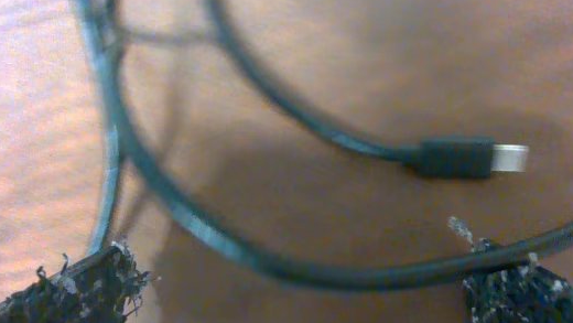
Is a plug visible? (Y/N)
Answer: Y
